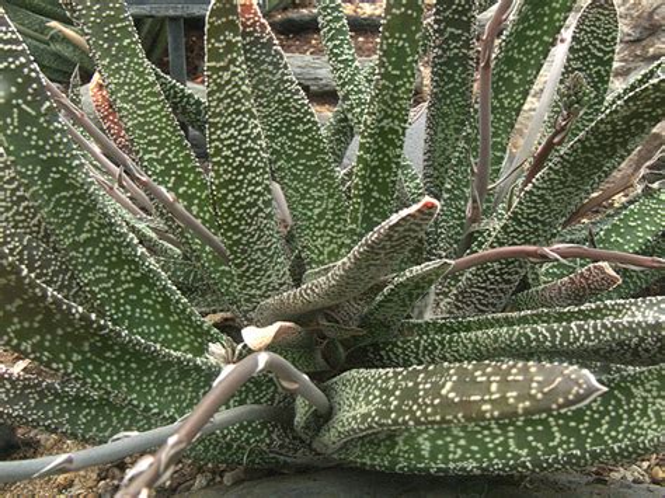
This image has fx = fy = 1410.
(1) How long is the green leaf at pixel (445, 399) from one end to the other? Round it.
Solution: 0.20 m
(2) What does the thin branch at pixel (536, 115) measure across? Round it.
Solution: 0.01 m
(3) Which is nearer to us in this shot, the white speckled leaf at pixel (529, 436) or the bare woody stalk at pixel (133, 173)?
Solution: The white speckled leaf
(4) Which is the far one, the green leaf at pixel (445, 399) or the thin branch at pixel (536, 115)?
Solution: The thin branch
